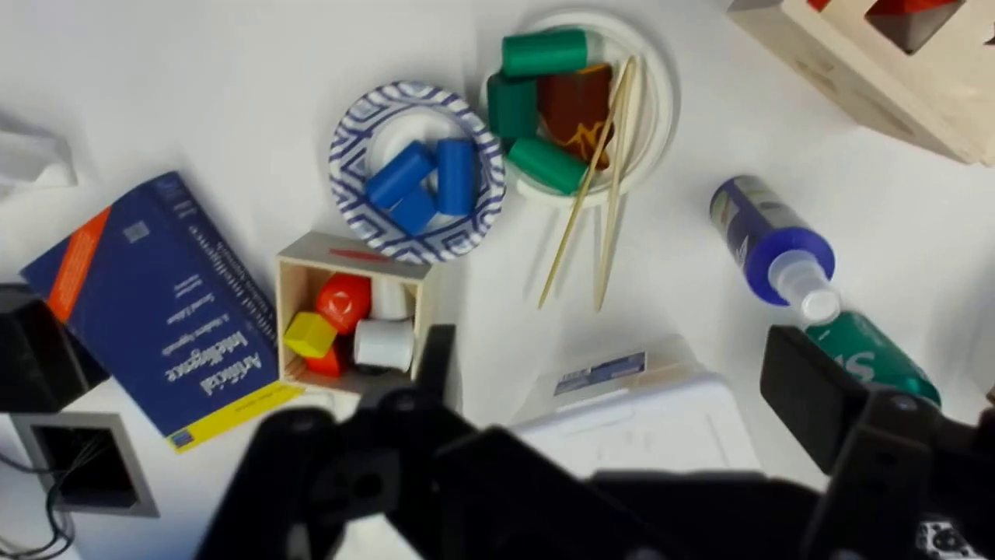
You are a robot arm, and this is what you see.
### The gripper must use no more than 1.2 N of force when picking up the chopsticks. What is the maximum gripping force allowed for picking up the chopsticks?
The maximum gripping force allowed is 1.2 N.

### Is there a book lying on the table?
Yes, there is.

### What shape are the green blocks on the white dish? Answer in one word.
Cylinder

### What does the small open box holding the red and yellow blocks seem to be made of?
It seems to be made of light-coloured wood.

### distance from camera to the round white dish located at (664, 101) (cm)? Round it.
45

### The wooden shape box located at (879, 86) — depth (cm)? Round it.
31

